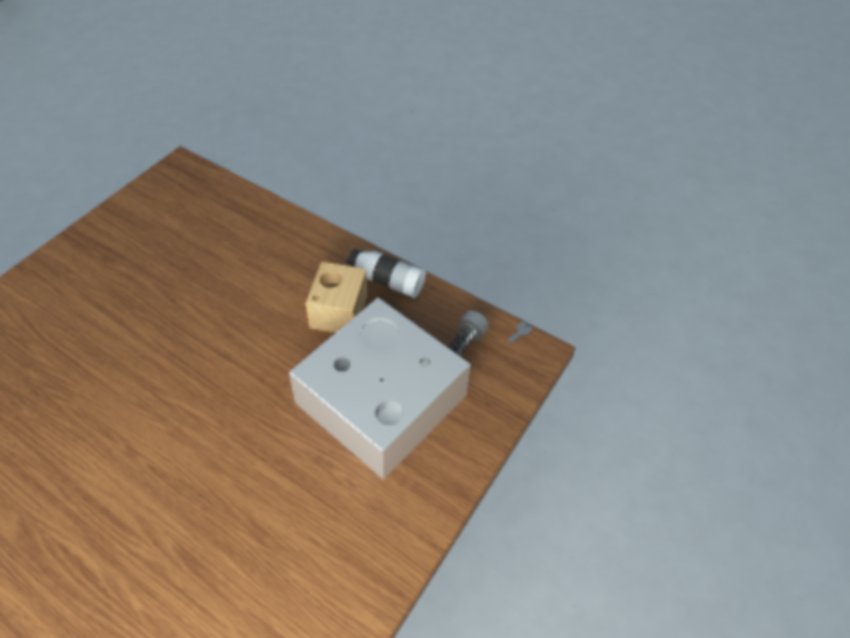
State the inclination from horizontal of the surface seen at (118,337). 0 deg.
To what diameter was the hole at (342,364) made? 2.2 centimetres.
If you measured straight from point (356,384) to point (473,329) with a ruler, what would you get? 19.7 centimetres.
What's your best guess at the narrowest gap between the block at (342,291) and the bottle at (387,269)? 1.6 centimetres.
